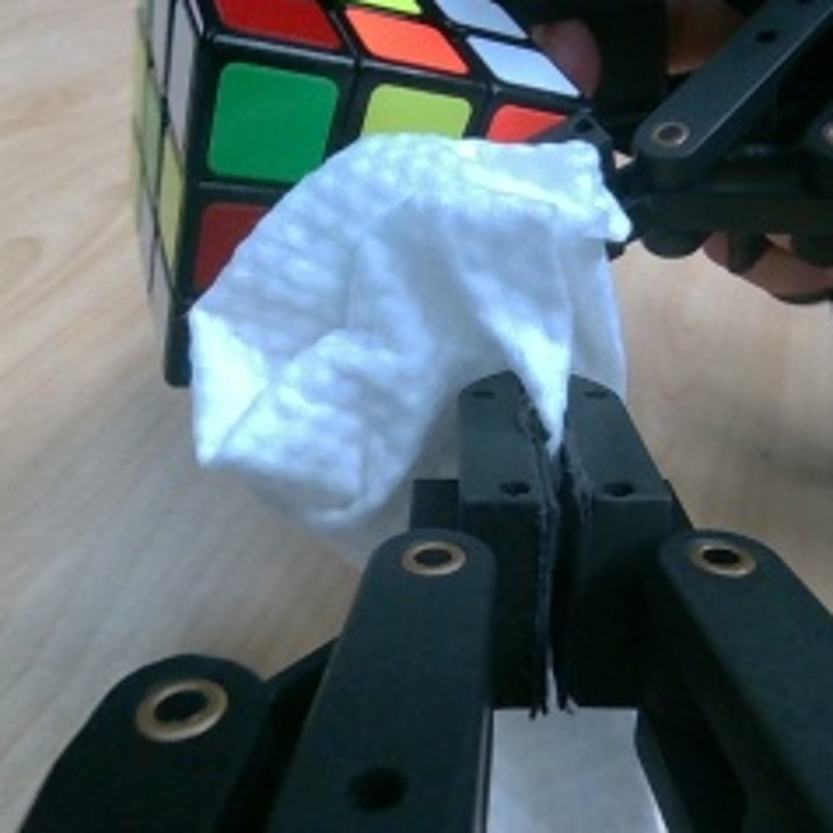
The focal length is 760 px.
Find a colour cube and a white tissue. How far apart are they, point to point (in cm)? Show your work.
Colour cube: at (278, 71), depth ~ 9.1 cm
White tissue: at (418, 278), depth ~ 9.1 cm
Gap across the image ~ 3.0 cm
Depth gap = 9.1 - 9.1 = 0.0 cm
Total distance = sqrt(gap across the image**2 + depth gap**2) = sqrt(3.0**2 + 0.0**2) = 3.0 cm
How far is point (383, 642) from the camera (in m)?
0.06
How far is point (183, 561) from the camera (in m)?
0.19
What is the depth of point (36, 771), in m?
0.15
